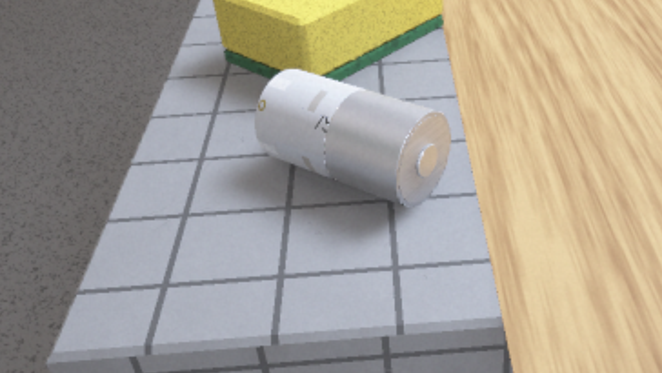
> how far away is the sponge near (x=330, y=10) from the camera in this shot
30.6 centimeters
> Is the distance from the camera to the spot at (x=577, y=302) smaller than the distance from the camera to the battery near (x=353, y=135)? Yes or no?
Yes
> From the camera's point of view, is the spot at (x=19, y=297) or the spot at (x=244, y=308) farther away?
The spot at (x=19, y=297)
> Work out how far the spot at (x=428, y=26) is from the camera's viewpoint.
35.4 centimeters
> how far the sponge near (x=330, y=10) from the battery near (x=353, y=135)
9.0 centimeters
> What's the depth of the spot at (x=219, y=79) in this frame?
33.9 centimeters
